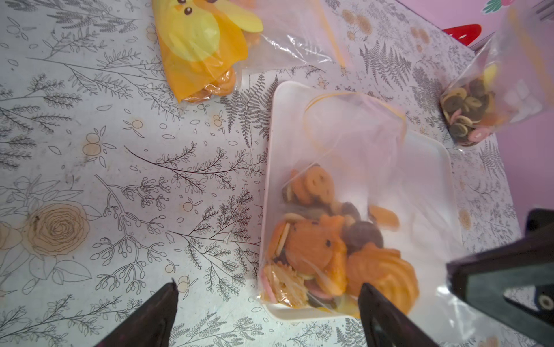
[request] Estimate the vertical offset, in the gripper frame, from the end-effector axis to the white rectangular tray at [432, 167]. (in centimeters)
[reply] Move 5.7 centimeters down.
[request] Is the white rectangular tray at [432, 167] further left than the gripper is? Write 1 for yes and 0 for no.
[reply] 0
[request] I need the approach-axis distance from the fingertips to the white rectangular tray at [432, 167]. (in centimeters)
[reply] That'd be 27.3 centimeters.
